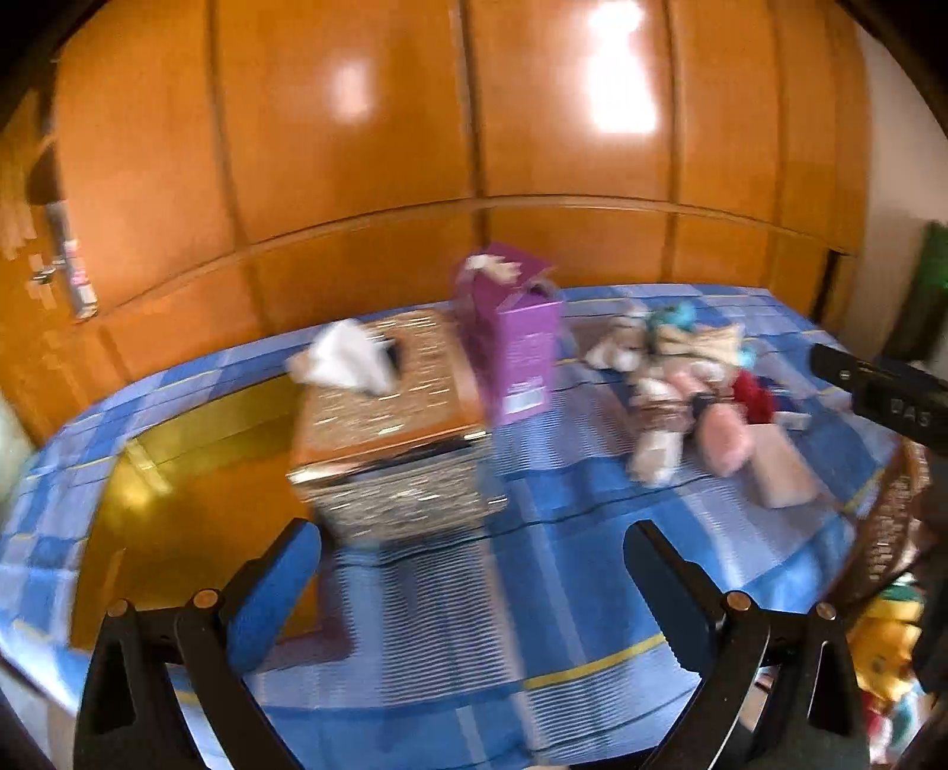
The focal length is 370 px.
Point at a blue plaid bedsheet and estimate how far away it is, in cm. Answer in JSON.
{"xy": [508, 642], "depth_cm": 18.6}
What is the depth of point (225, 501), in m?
0.283
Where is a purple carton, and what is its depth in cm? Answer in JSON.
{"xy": [505, 303], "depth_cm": 26.5}
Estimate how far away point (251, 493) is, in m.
0.291
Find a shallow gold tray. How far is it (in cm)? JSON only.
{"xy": [199, 496], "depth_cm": 29.0}
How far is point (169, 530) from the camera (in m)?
0.256
